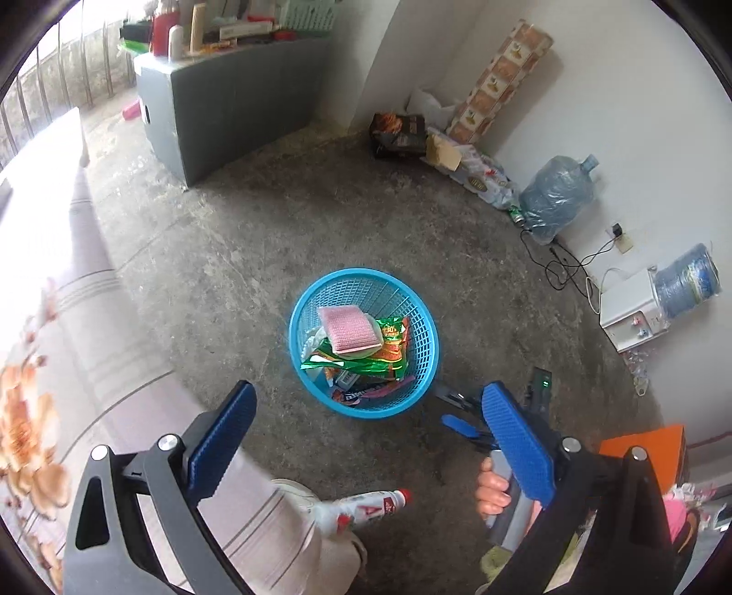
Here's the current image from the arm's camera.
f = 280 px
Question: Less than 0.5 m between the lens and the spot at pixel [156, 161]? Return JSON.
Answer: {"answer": false}

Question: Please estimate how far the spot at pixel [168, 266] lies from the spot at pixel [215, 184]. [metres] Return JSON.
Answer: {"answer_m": 0.301}

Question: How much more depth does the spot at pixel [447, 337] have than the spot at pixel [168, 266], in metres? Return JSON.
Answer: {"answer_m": 0.164}

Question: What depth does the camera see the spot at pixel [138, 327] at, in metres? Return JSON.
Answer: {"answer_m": 0.136}

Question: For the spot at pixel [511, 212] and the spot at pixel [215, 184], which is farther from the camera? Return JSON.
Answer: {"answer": "spot at pixel [511, 212]"}

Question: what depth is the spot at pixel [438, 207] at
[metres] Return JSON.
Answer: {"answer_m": 0.943}

